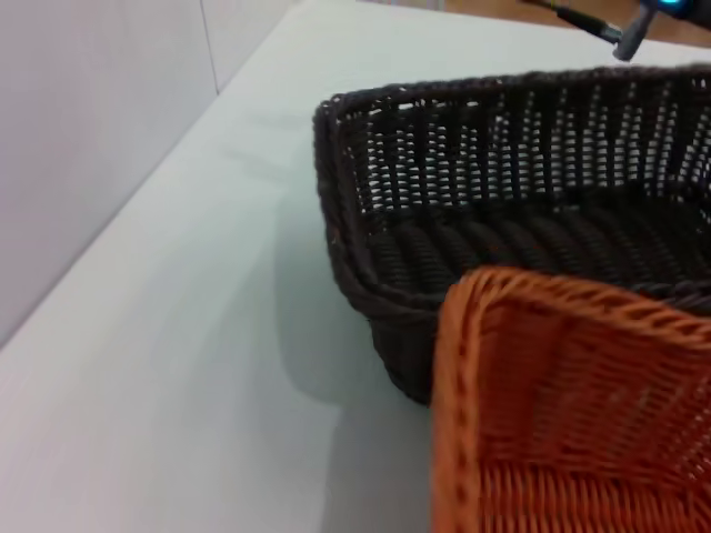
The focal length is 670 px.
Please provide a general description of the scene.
Two woven baskets, one dark brown or black and one reddish-orange, stand on a smooth white surface. A pale vertical panel borders the surface on the left, and some blurred dark objects are visible near the top right corner.
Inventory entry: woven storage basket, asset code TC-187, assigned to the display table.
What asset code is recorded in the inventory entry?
The recorded asset code is TC-187.
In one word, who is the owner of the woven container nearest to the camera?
Unknown.
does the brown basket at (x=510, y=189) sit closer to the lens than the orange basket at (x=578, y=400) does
no
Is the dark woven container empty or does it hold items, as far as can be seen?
It appears empty.
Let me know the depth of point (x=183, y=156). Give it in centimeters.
roughly 65.9 cm
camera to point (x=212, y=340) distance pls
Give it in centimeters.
roughly 49.5 cm
